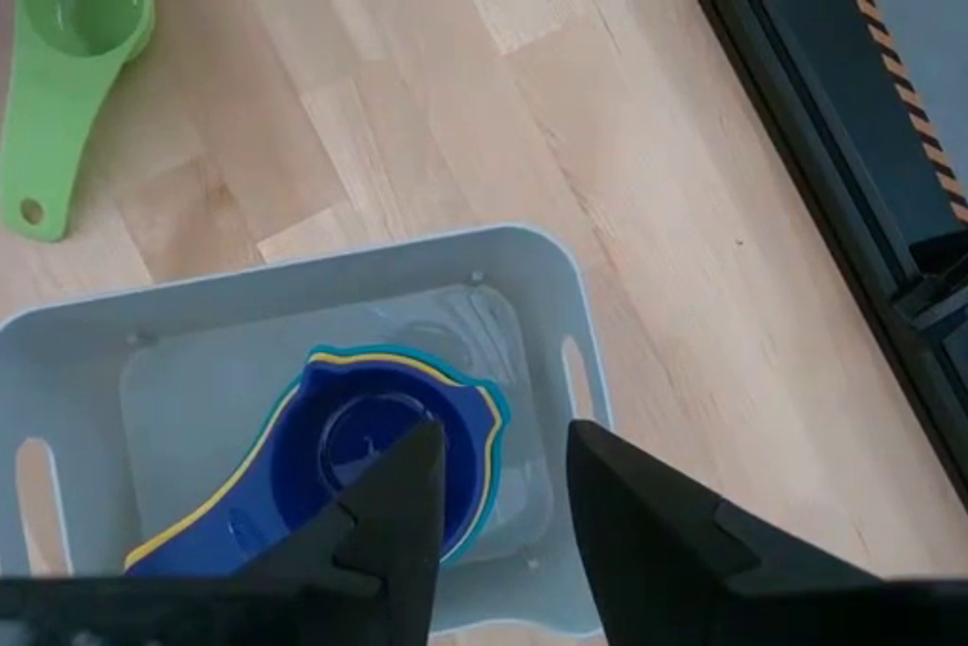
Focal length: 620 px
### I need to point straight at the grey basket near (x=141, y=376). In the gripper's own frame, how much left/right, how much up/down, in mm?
Left by 147 mm and down by 51 mm

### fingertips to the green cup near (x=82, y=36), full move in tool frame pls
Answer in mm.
Left by 172 mm, up by 86 mm and forward by 194 mm

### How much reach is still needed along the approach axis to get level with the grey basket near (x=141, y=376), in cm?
14.6 cm

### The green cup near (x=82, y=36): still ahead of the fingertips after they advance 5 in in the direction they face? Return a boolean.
True

